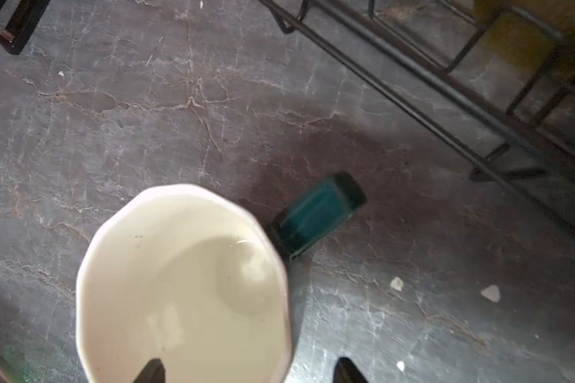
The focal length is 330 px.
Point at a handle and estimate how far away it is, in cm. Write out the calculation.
Position in the image: (334, 199)
Endpoints: (302, 197), (329, 233)
Size in pixels = √((329 - 302)² + (233 - 197)²) = 45 px
Real size ≈ 1.5 cm
Distance = focal length × real size / size in pixels = 330 × 1.5 / 45 = 11.0 cm
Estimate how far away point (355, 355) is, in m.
0.20
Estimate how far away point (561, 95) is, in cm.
18.0
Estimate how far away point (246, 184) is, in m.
0.23
